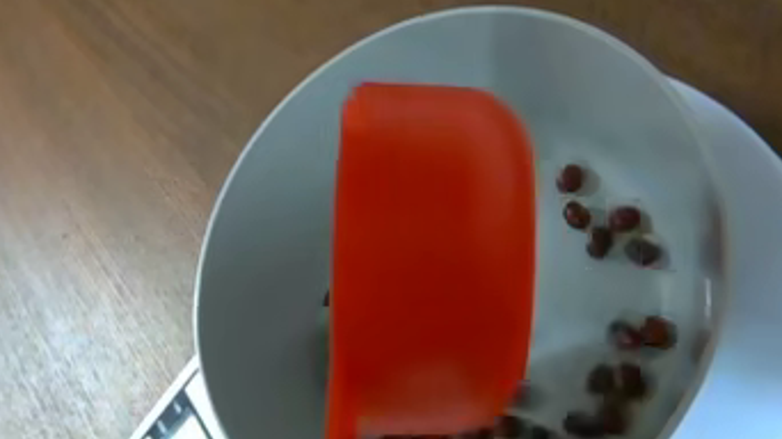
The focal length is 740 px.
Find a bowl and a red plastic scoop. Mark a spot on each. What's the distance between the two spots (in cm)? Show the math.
Bowl: at (593, 99), depth ≈ 16.8 cm
Red plastic scoop: at (435, 172), depth ≈ 10.9 cm
Offset in the image plane ≈ 5.0 cm
Depth offset = 16.8 - 10.9 = 5.9 cm
Total distance = sqrt(offset in the image plane^2 + depth offset^2) = sqrt(5.0^2 + 5.9^2) = 7.7 cm
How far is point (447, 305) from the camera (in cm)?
10.6
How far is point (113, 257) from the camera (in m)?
0.335
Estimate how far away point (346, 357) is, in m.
0.106
